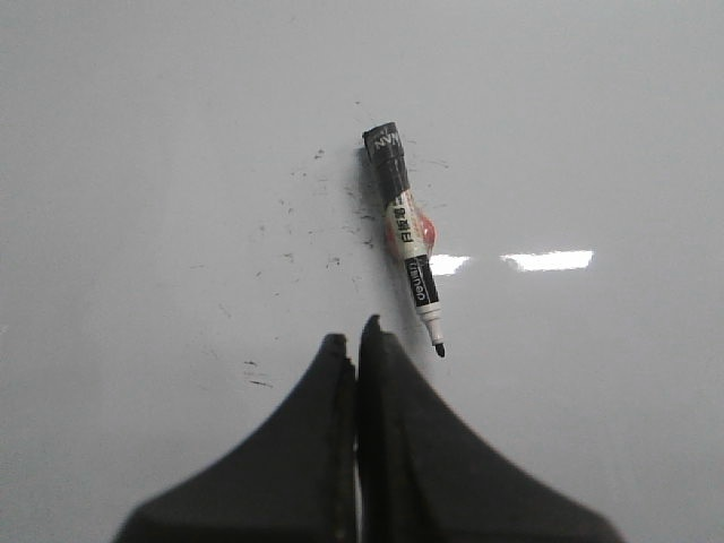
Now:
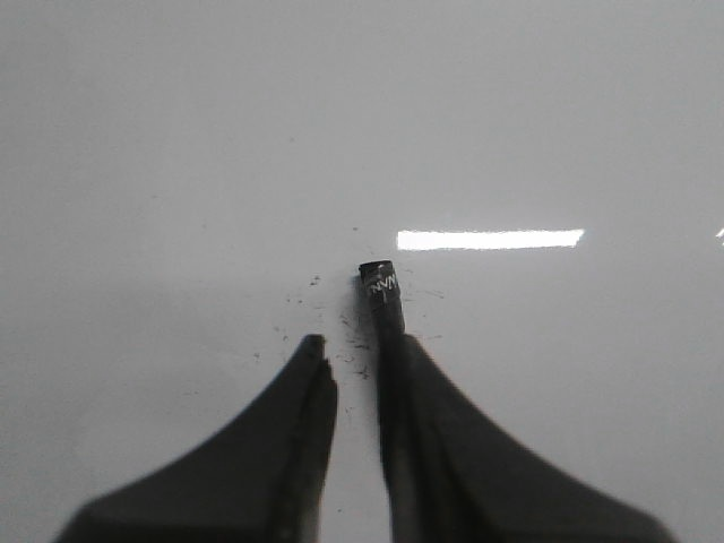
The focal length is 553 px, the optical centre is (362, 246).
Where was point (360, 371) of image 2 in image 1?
[366, 241]
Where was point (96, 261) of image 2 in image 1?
[103, 141]
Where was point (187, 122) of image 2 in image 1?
[192, 6]
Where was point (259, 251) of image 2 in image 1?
[263, 126]
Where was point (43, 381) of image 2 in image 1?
[49, 260]
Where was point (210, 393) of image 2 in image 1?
[216, 267]
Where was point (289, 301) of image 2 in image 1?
[293, 174]
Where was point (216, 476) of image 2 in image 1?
on the gripper
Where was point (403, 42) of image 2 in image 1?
out of view
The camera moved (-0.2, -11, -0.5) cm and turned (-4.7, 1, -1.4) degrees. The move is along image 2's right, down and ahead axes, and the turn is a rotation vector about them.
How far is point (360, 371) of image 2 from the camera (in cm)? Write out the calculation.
In image 1: (366, 241)
Lens distortion: small
Corrected for the turn = (366, 241) rotated by (4.7, -1, 1.4) degrees = (357, 195)
Disparity in y = 195 - 371 = -176 px
Pixels from centre = 195 - 246 = -51 px
Depth = (focal length * move down - pixels from centre * move ahead) / disparity = (553 * (-11) - (-51) * (-0.5)) / (-176) = (-6083 - 25.5) / (-176) = -6108.5 / (-176) = 34.7 cm
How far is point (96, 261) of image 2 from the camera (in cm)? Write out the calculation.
In image 1: (103, 141)
Lens distortion: small
Corrected for the turn = (103, 141) rotated by (4.7, -1, 1.4) degrees = (89, 85)
Disparity in y = 85 - 261 = -176 px
Pixels from centre = 85 - 246 = -161 px
Depth = (focal length * move down - pixels from centre * move ahead) / disparity = (553 * (-11) - (-161) * (-0.5)) / (-176) = (-6083 - 80.5) / (-176) = -6163.5 / (-176) = 35.0 cm
